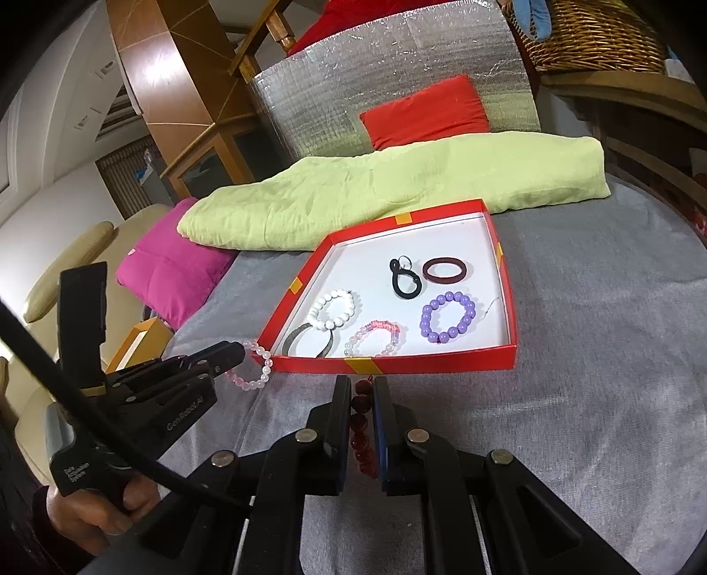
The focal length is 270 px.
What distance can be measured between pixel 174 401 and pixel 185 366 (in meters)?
0.07

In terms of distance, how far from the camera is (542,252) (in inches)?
10.41

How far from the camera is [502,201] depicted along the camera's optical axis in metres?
0.34

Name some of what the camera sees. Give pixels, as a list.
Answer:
- pale pink bead bracelet (254, 365)

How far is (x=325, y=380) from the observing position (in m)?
0.26

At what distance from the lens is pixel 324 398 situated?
0.24 meters

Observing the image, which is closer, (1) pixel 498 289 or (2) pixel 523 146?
(1) pixel 498 289

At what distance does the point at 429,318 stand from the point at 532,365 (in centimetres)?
10.6

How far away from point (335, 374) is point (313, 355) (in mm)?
38

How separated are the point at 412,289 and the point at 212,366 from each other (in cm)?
21.5

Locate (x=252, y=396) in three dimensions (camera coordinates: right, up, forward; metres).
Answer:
(-0.120, -0.096, 0.279)

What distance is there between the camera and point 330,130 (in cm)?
87.0

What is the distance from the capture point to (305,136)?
0.90 m

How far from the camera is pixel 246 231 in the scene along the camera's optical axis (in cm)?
49.7

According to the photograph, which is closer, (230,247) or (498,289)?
(498,289)

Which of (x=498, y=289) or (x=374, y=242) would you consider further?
(x=374, y=242)

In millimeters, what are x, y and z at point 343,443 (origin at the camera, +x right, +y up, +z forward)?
(-4, -41, 77)

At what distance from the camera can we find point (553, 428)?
13.7cm
